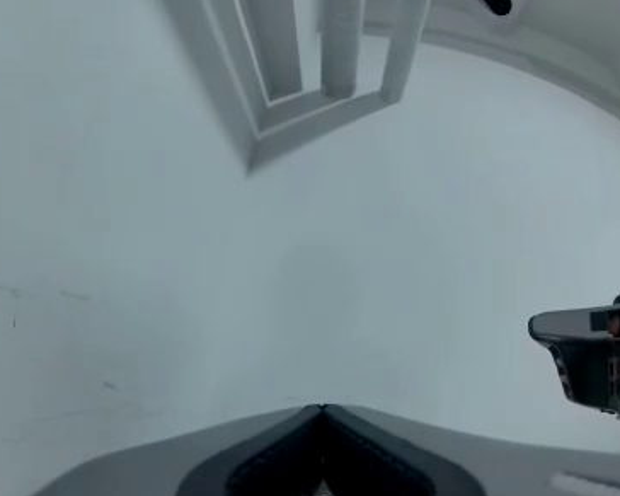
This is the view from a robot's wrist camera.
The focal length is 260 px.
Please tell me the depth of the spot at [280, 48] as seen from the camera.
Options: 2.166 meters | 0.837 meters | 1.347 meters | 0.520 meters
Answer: 0.837 meters
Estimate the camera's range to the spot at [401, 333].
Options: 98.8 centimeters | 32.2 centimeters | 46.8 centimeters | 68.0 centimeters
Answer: 68.0 centimeters
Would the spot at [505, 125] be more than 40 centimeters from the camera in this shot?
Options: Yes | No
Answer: Yes
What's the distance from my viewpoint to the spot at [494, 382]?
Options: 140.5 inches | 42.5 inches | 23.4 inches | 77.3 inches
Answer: 23.4 inches
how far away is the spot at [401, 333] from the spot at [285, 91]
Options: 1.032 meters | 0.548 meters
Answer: 1.032 meters
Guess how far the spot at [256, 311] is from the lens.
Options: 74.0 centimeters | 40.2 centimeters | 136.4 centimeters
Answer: 74.0 centimeters
